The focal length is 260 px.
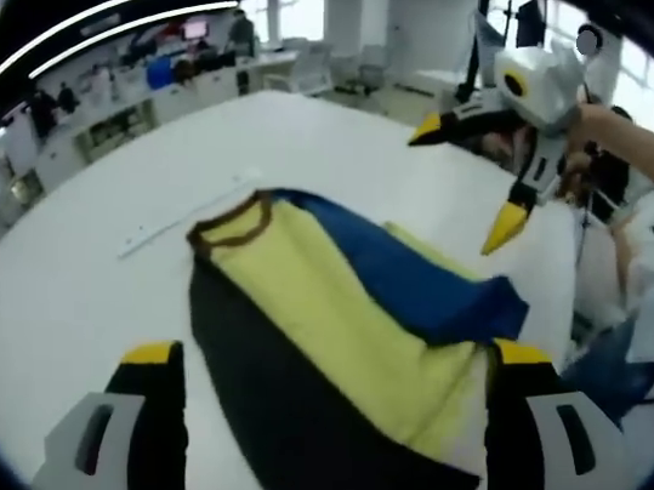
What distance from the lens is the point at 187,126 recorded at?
2.263 ft

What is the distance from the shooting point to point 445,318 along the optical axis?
234mm

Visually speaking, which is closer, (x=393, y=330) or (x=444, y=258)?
(x=393, y=330)

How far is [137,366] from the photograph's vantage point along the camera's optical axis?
66 millimetres

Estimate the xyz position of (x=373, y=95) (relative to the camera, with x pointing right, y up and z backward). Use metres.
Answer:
(0.713, 2.337, -3.501)

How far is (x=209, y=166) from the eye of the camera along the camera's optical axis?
1.601ft

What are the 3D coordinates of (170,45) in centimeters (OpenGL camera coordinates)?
(-287.2, 354.9, -292.4)

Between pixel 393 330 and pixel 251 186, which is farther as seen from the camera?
pixel 251 186

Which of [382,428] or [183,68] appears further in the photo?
[183,68]

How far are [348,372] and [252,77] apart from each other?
390.6 cm

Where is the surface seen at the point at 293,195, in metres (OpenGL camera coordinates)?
(-0.052, 0.075, -0.388)

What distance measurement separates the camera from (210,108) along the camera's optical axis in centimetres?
81.8

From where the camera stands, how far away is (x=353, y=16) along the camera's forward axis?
2755mm

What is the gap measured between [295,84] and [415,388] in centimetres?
223.9

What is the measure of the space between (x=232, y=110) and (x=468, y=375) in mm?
943

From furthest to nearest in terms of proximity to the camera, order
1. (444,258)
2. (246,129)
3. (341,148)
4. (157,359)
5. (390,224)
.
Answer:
(246,129) > (341,148) > (390,224) > (444,258) > (157,359)

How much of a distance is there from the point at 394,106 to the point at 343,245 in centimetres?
371.7

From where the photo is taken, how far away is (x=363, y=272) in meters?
0.295

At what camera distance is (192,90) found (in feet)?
5.450

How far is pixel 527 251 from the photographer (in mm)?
330

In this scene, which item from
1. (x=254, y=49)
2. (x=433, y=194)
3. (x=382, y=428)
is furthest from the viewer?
(x=254, y=49)

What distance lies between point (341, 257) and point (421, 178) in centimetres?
27.2

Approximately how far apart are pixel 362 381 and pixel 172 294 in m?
0.242
